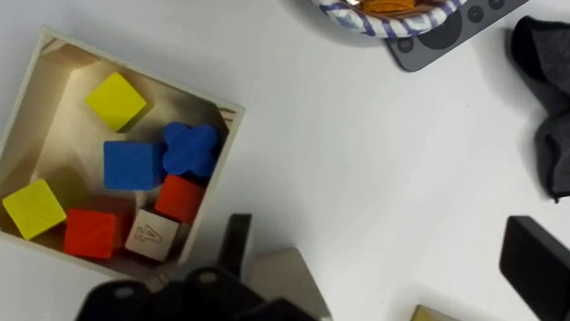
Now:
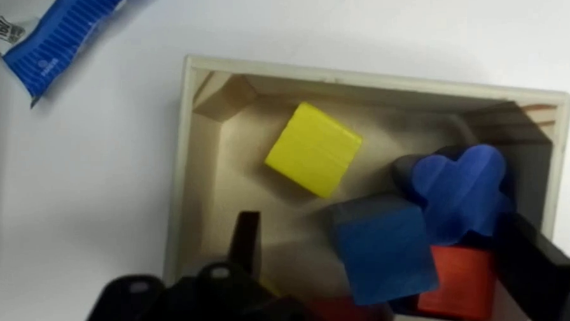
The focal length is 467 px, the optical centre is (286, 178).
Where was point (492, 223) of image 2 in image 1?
[201, 168]
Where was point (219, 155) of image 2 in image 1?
[65, 89]
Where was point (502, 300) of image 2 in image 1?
[195, 213]
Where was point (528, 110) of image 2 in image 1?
[221, 110]
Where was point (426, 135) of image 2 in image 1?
[193, 112]
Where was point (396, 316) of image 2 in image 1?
[140, 210]
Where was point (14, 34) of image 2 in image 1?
out of view
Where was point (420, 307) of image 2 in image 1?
[156, 208]
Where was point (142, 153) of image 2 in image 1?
[15, 73]
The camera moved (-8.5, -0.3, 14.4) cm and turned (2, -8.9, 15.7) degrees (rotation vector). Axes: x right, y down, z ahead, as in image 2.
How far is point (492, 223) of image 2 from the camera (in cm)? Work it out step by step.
In image 1: (201, 168)
Lens distortion: small
Without the rotation = (201, 168) rotated by (-2, 8.9, -15.7) degrees = (276, 197)
Disparity in x = 276 - 492 = -216 px
Pixels from centre = 276 - 286 = -10 px
Depth = (focal length · move right - pixels from centre · move ahead) / disparity = (467 · (-8.5) - (-10) · 14.4) / (-216) = (-3969.5 - (-144)) / (-216) = -3825.5 / (-216) = 17.7 cm
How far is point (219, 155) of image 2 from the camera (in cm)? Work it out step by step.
In image 1: (65, 89)
Lens distortion: small
Without the rotation = (65, 89) rotated by (-2, 8.9, -15.7) degrees = (136, 160)
Disparity in x = 136 - 219 = -83 px
Pixels from centre = 136 - 286 = -150 px
Depth = (focal length · move right - pixels from centre · move ahead) / disparity = (467 · (-8.5) - (-150) · 14.4) / (-83) = (-3969.5 - (-2160)) / (-83) = -1809.5 / (-83) = 21.8 cm
